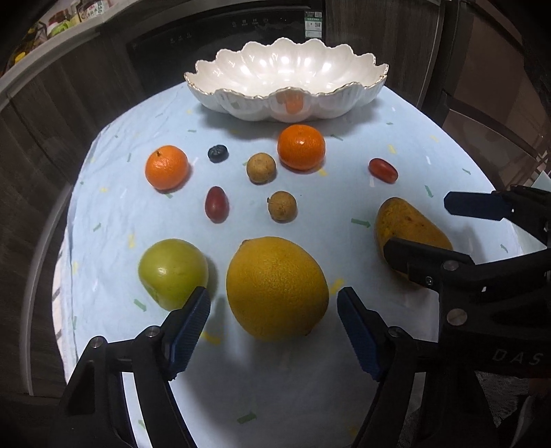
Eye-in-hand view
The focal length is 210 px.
Distance of point (134, 308) from the lens?
A. 14 centimetres
B. 9 centimetres
A. 14 centimetres
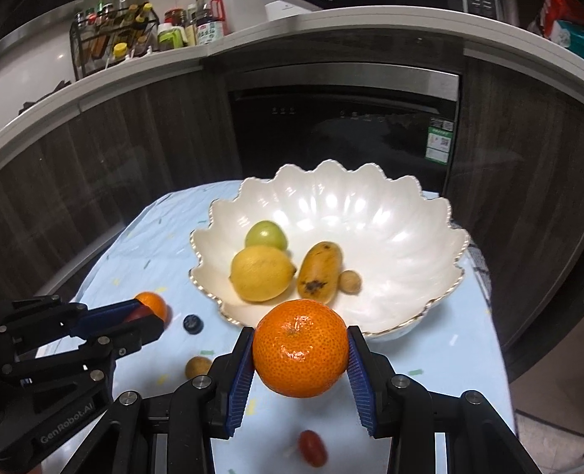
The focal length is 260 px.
Distance of point (108, 331) from the lens?
A. 11 centimetres
B. 18 centimetres
C. 7 centimetres
A. 11 centimetres
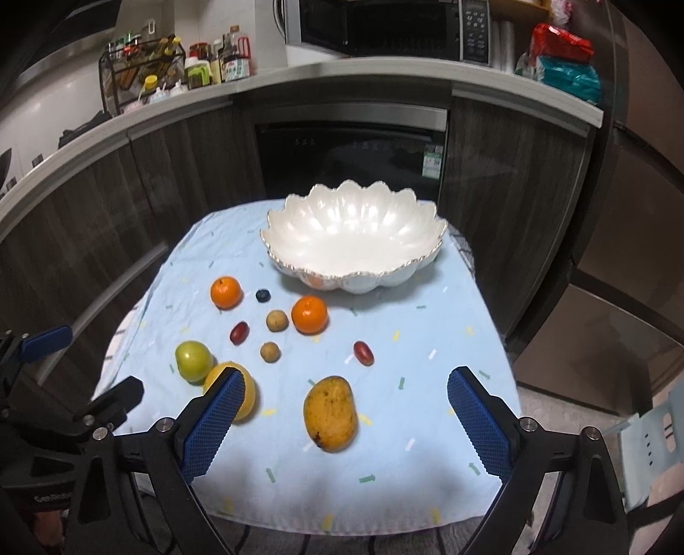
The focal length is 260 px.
Distance of point (356, 102) from the lens?
A. 33 centimetres
B. 51 centimetres
B. 51 centimetres
